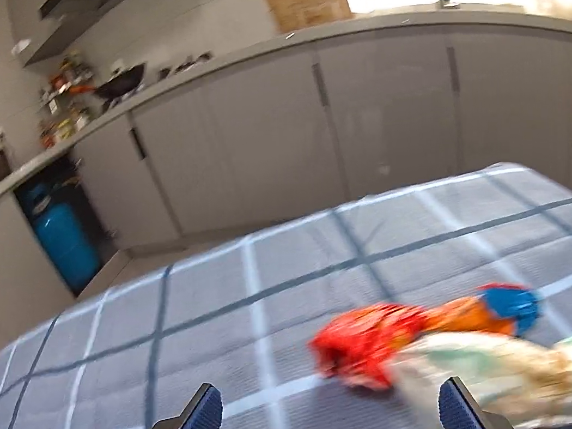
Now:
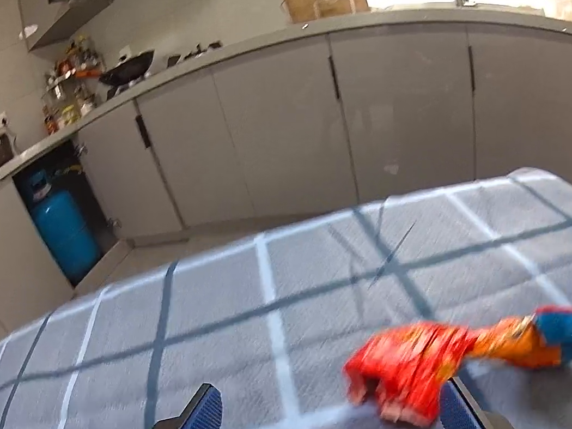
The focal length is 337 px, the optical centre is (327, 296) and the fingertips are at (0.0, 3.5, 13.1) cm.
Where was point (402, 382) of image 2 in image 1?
[358, 353]
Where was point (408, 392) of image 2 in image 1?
[365, 362]
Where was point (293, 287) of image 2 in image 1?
[275, 280]
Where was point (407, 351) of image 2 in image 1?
[362, 327]
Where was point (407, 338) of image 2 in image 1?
[363, 316]
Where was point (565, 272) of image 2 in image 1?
[523, 255]
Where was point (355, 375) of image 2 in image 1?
[323, 350]
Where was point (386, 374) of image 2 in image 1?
[346, 347]
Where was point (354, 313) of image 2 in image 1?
[326, 299]
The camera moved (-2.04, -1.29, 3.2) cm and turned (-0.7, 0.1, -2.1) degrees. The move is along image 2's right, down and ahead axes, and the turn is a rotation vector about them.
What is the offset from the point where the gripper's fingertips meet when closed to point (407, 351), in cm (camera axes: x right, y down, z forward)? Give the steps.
In image 1: (362, 327)
Lens distortion: small
With the camera's turn undone = (362, 327) rotated by (0.7, -0.1, 2.1) degrees = (360, 324)
Parallax in x = 360 − 407 = -47 px
Pixels from centre = 360 − 327 = 33 px
Depth = (focal length × move right − pixels from centre × move ahead) / parallax = (337 × (-2.04) − 33 × 3.2) / (-47) = (-687.48 − 105.6) / (-47) = -793.08 / (-47) = 16.9 cm
Right of the camera = (x − centre x) × depth / focal length = (407 − 327) × 16.9 / 337 = 4.0 cm
Down from the camera = (y − centre y) × depth / focal length = (351 − 296) × 16.9 / 337 = 2.8 cm
From the fingertips = (right, down, depth) − fingertips = (4.0, 2.8, 16.9) − (0.0, 3.5, 13.1) = (4.0, -0.7, 3.8) cm
Between the fingers? no
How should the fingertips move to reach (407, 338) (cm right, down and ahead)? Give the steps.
In image 1: (363, 316)
Lens distortion: small
With the camera's turn undone = (363, 316) rotated by (0.7, -0.1, 2.1) degrees = (362, 313)
Parallax in x = 362 − 407 = -45 px
Pixels from centre = 362 − 327 = 35 px
Depth = (focal length × move right − pixels from centre × move ahead) / parallax = (337 × (-2.04) − 35 × 3.2) / (-45) = (-687.48 − 112) / (-45) = -799.48 / (-45) = 17.8 cm
Right of the camera = (x − centre x) × depth / focal length = (407 − 327) × 17.8 / 337 = 4.2 cm
Down from the camera = (y − centre y) × depth / focal length = (338 − 296) × 17.8 / 337 = 2.2 cm
From the fingertips = (right, down, depth) − fingertips = (4.2, 2.2, 17.8) − (0.0, 3.5, 13.1) = (4.2, -1.3, 4.7) cm
Between the fingers? no
